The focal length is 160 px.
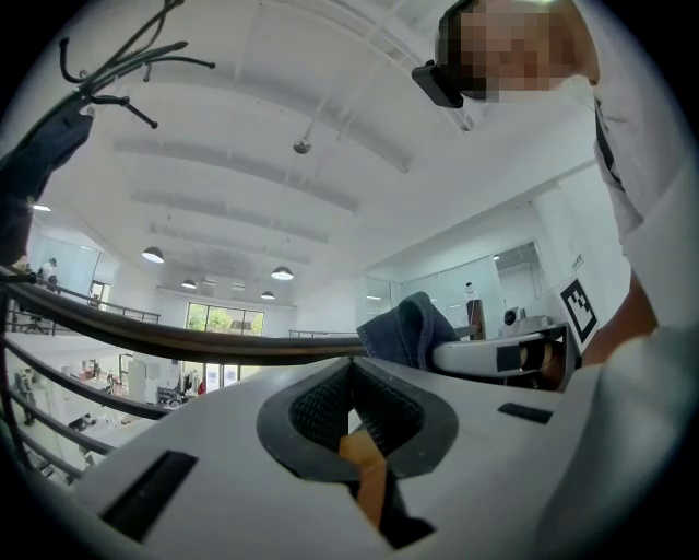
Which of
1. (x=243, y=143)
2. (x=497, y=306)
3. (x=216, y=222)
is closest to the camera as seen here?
(x=243, y=143)

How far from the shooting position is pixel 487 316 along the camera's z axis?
3.463 metres

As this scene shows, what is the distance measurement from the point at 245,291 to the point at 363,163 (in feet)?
21.838

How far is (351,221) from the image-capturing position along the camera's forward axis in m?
4.908

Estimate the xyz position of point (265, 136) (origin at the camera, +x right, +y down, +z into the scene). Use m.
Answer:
(-1.625, -2.763, 2.344)

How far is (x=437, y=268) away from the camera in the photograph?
473.2 centimetres

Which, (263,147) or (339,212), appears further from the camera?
(339,212)

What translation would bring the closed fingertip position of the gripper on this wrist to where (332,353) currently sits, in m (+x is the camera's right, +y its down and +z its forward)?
(-0.065, 0.168, 0.369)

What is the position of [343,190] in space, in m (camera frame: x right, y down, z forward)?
(-0.200, -2.304, 3.911)

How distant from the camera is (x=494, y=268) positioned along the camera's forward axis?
353.6cm

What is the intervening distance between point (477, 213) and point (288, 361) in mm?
2942

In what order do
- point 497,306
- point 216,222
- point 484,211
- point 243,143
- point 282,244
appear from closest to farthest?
point 484,211, point 243,143, point 497,306, point 216,222, point 282,244

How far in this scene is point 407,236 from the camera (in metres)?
3.151

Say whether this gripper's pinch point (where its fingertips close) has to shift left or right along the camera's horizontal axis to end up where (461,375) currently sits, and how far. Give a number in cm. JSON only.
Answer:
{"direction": "right", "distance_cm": 8.4}

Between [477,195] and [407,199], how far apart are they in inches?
57.97

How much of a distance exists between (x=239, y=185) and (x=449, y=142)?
15.590 feet

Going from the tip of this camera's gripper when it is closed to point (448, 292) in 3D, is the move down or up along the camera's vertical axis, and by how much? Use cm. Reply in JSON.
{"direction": "down", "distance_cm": 28.1}

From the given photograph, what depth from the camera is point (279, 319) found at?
22.289ft

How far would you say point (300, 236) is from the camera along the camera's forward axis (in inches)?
207.21

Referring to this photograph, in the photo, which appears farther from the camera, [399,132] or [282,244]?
[282,244]

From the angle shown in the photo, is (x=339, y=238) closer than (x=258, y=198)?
No

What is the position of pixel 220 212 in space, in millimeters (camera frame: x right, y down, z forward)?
(-3787, -1979, 3848)

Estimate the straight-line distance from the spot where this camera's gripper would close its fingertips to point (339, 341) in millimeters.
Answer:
415

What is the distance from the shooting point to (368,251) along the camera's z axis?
4133 millimetres

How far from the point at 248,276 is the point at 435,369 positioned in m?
8.204

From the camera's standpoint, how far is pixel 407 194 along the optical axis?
3.263 metres

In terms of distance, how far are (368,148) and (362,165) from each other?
0.592 m
